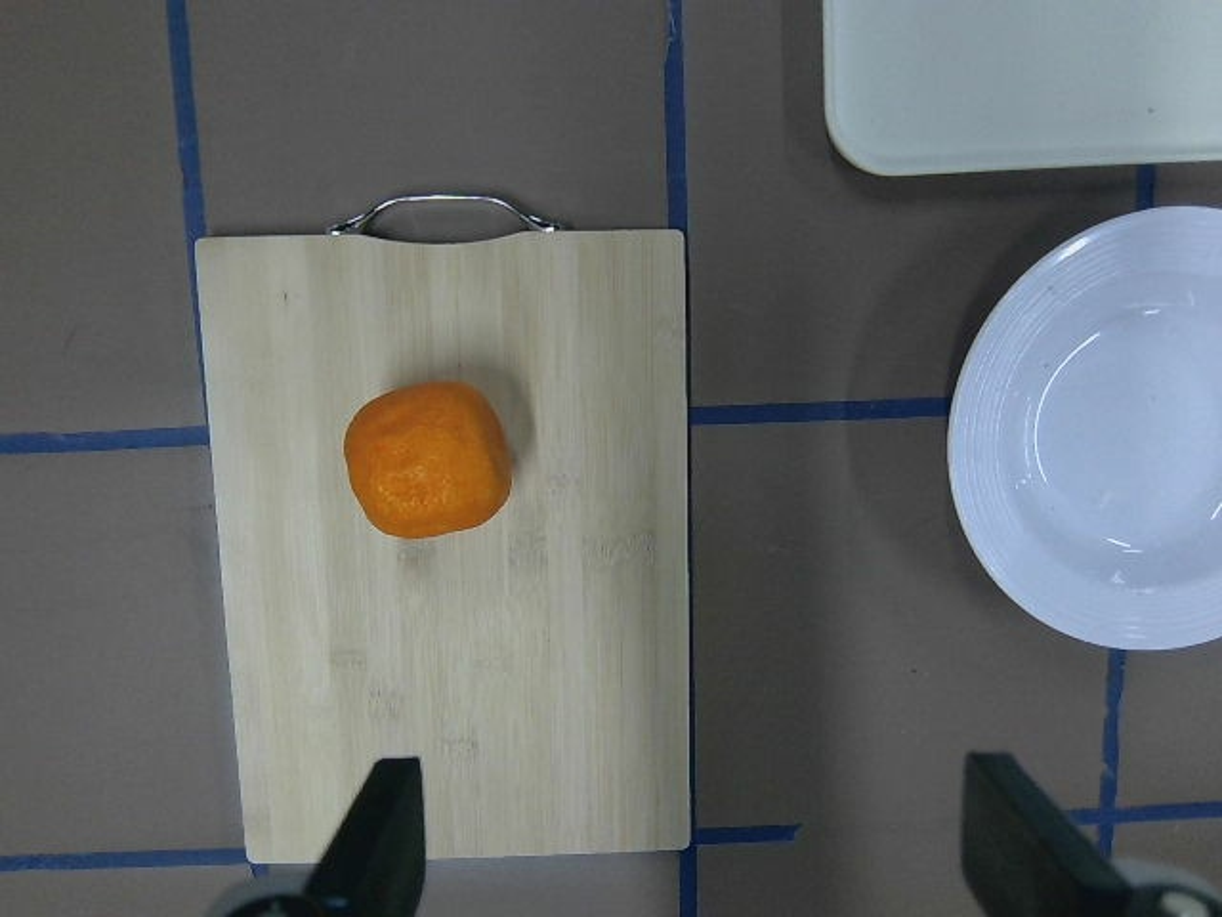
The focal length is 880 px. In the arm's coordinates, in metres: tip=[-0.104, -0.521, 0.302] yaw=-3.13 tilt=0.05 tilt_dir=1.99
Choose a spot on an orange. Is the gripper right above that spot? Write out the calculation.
Orange: pixel (426, 449)
Spot straight below the gripper: (627, 484)
Gap right in the picture: about -0.091 m
Gap up in the picture: about 0.027 m
Picture right, in the arm's axes = (cos(yaw), sin(yaw)) = (cos(-3.13), sin(-3.13)) = (-1.000, -0.012)
Picture up, in the arm's axes = (-sin(yaw), cos(yaw)) = (0.012, -1.000)
Move = gap right * picture right + gap up * picture up = -0.091 * (-1.000, -0.012) + 0.027 * (0.012, -1.000) = (0.091, -0.026) m
Goal = tip + move = (-0.104, -0.521) + (0.091, -0.026) = (-0.013, -0.547) m
Length of the move = sqrt(0.091^2 + (-0.026)^2) = 0.095 m
Lined up (within 0.02 m)? 0.095 >= 0.02, so no
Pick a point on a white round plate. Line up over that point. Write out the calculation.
White round plate: pixel (1083, 447)
Spot straight below the gripper: (627, 484)
Gap right in the picture: about 0.238 m
Gap up in the picture: about 0.014 m
Picture right, in the arm's axes = (cos(yaw), sin(yaw)) = (cos(-3.13), sin(-3.13)) = (-1.000, -0.012)
Picture up, in the arm's axes = (-sin(yaw), cos(yaw)) = (0.012, -1.000)
Move = gap right * picture right + gap up * picture up = 0.238 * (-1.000, -0.012) + 0.014 * (0.012, -1.000) = (-0.238, -0.017) m
Goal = tip + move = (-0.104, -0.521) + (-0.238, -0.017) = (-0.342, -0.538) m
Length of the move = sqrt((-0.238)^2 + (-0.017)^2) = 0.239 m
Already lined up (within 0.02 m)? 0.239 >= 0.02, so no
